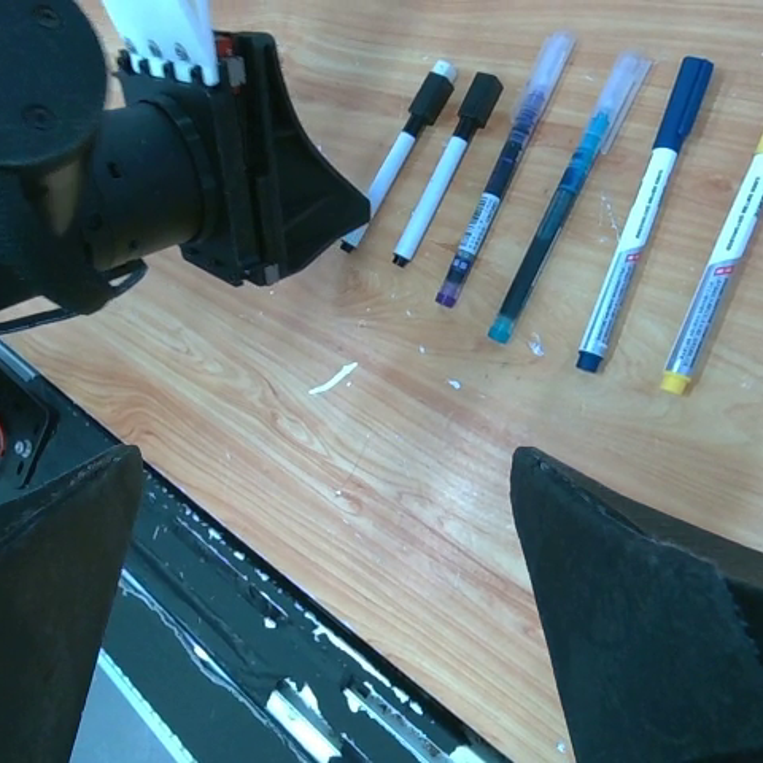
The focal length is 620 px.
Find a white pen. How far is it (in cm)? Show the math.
Position in the image: (695, 70)
Edges: (585, 371), (700, 59)
Size in pixels = sqrt((700 - 585)^2 + (371 - 59)^2) = 333 px
True size: about 13.8 cm
Depth = focal length * true size / size in pixels = 620 * 13.8 / 333 = 25.7 cm
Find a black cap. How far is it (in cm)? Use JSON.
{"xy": [484, 94], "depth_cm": 30.8}
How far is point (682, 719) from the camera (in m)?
0.078
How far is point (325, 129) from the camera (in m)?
0.375
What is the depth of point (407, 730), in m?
0.295
